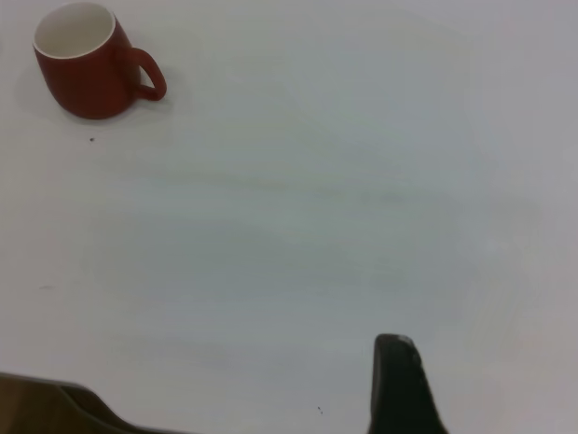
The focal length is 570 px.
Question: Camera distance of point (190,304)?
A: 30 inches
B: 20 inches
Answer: B

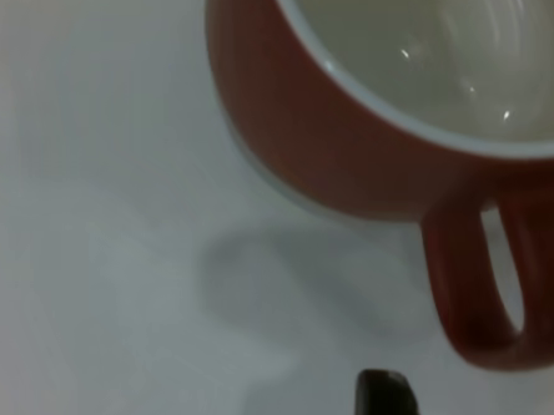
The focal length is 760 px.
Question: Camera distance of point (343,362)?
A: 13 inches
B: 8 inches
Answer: B

